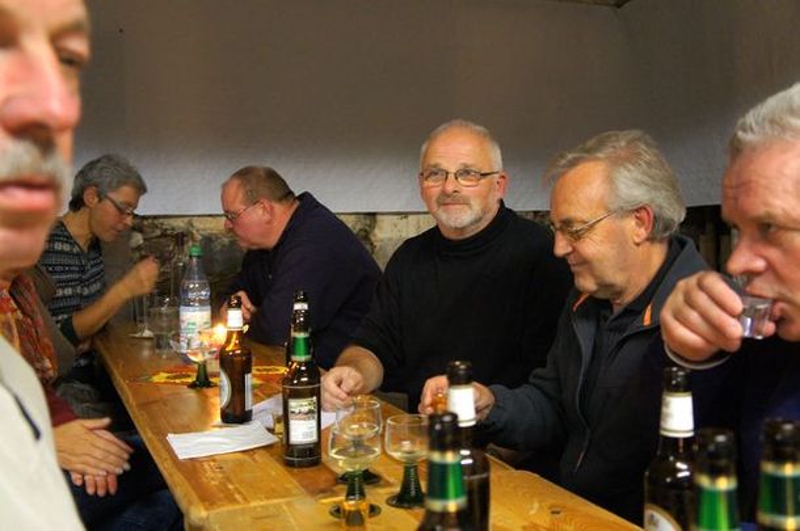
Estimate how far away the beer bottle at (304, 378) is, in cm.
161.0
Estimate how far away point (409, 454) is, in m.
1.335
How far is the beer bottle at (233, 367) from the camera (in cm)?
193.9
